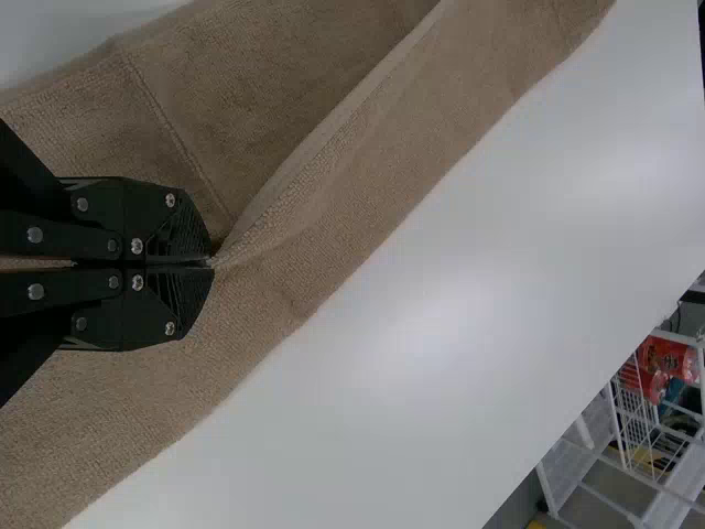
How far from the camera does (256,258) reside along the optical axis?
0.281 metres

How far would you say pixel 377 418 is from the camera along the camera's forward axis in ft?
1.178

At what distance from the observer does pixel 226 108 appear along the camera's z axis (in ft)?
0.861

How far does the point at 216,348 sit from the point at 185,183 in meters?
0.105

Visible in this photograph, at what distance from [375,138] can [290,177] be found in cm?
8.1

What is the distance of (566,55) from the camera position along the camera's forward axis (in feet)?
1.426

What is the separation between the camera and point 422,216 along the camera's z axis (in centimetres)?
36.0

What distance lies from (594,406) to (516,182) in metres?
1.901

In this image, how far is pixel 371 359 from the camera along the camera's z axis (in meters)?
0.350

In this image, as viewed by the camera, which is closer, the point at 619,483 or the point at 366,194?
the point at 366,194

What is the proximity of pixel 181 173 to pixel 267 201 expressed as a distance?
52 millimetres

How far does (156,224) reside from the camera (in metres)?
0.144

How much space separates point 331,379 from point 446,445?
6.09 inches

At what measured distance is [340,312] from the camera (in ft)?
1.078

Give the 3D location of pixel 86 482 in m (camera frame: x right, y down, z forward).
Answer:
(-0.155, 0.126, 0.246)

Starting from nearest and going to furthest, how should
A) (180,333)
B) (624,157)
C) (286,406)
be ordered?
(180,333) → (286,406) → (624,157)

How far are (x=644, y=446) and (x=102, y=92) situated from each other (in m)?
2.322

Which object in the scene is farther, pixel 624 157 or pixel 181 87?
pixel 624 157

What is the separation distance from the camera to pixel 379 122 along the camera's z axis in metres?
0.317

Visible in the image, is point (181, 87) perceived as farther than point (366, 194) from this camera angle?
No

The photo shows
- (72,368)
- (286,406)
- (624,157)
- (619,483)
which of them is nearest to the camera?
(72,368)

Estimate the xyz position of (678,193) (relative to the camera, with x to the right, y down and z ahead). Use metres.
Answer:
(0.450, -0.096, 0.603)

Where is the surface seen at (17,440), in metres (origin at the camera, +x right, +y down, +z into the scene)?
(-0.179, 0.094, 0.227)
